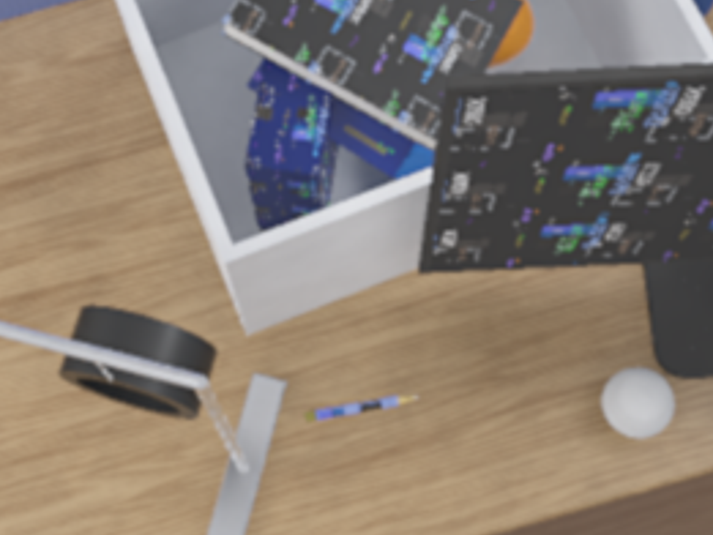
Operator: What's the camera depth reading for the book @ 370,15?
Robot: around 42.6 inches
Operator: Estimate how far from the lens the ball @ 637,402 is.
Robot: around 45.2 inches
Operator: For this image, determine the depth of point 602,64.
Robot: around 50.6 inches
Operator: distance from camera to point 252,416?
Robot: around 46.8 inches
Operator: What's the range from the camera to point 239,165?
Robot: around 49.7 inches
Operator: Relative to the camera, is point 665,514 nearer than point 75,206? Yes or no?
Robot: no
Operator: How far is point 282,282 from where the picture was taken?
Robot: around 43.9 inches
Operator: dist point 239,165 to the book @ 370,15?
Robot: around 9.4 inches
